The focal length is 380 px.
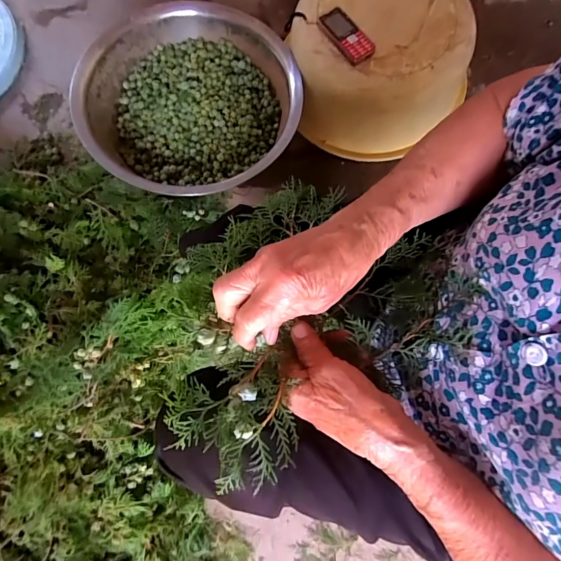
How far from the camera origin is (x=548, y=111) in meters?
0.265

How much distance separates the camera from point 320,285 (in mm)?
264

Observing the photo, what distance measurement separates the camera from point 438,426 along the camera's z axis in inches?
12.06

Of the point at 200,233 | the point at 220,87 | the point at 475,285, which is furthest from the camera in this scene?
the point at 220,87

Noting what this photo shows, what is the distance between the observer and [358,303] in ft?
1.110

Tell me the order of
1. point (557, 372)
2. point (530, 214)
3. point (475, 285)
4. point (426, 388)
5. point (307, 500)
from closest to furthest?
1. point (557, 372)
2. point (530, 214)
3. point (475, 285)
4. point (426, 388)
5. point (307, 500)

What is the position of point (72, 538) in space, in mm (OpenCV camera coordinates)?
(-343, 425, 639)

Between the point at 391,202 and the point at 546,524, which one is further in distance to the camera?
the point at 391,202

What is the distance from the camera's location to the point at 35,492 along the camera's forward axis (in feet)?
1.985

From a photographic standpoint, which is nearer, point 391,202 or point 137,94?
point 391,202

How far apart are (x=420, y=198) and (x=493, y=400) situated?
0.157 meters

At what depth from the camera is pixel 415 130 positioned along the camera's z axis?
0.786m

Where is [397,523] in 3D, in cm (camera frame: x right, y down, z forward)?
(10.3, 21.3, 34.3)

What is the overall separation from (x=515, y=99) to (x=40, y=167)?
3.135 feet

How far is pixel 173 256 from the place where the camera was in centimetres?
78.7

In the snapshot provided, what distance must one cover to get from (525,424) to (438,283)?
0.124 meters

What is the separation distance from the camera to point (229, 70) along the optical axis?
0.852 metres

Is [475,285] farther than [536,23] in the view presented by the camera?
No

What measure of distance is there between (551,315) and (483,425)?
3.38 inches

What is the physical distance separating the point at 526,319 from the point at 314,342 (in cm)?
14.6

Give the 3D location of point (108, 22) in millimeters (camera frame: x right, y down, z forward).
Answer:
(-472, -707, 988)

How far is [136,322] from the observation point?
2.089ft

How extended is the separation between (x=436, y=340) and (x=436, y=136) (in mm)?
168
